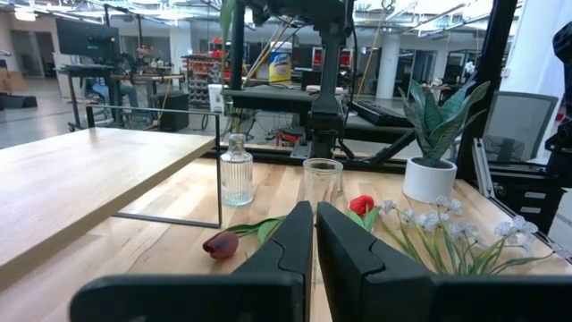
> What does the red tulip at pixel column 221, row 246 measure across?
39mm
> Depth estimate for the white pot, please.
574mm
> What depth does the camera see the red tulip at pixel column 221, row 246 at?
367mm
